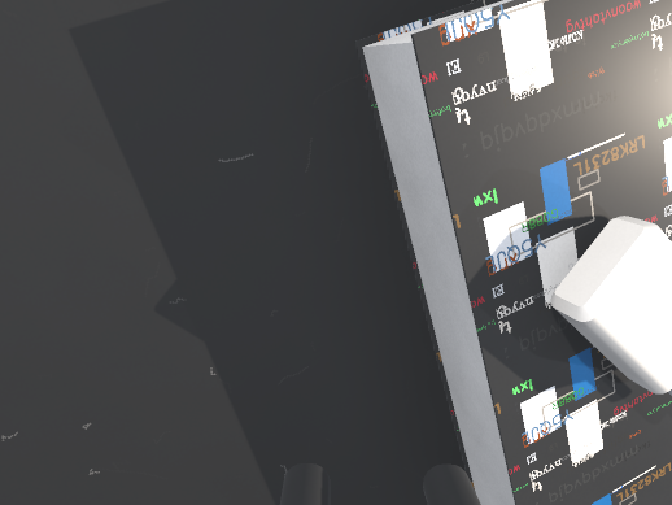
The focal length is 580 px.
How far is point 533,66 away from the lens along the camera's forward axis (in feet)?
0.462

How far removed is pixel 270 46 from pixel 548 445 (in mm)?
144

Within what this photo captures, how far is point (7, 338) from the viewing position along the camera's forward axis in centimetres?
15.0

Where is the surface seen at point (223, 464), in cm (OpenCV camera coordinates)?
(-3.5, 6.6, 18.3)

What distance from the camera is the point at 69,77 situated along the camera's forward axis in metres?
0.138

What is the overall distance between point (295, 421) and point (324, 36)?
11.8 centimetres

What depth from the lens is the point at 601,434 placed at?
188mm

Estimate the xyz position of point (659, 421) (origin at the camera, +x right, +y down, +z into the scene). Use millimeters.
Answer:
(110, 57, 196)

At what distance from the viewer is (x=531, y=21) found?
0.137 metres

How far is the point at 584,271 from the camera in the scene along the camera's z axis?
0.156 metres

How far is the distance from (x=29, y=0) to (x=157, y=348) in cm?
9.3

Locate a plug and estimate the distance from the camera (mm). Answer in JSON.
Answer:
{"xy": [641, 305], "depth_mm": 153}

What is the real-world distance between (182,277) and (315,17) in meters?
0.079

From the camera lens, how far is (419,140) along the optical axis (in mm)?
149

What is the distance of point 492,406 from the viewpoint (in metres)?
0.174

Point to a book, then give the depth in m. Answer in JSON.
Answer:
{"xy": [535, 188], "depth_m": 0.151}
